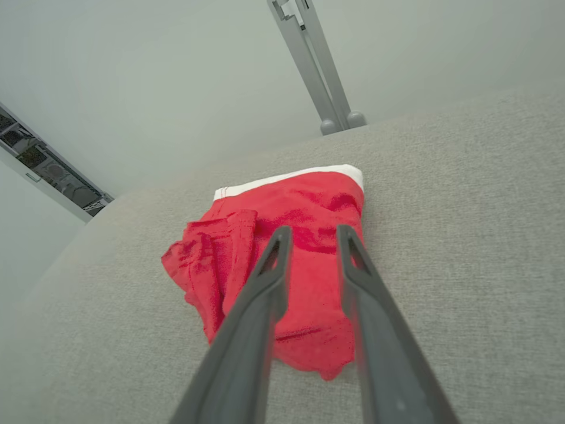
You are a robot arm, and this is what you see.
direct distance the surface at <426, 284>–the surface at <132, 73> (mm) ... 850
the surface at <132, 73>/the surface at <426, 284> farther from lens ... surface at <132, 73>
closer one (the surface at <12, 72>, the surface at <424, 142>) ... surface at <424, 142>
the surface at <470, 275> camera distance (mm) ... 176
closer one (the surface at <92, 368>, the surface at <495, 153>) ... surface at <495, 153>
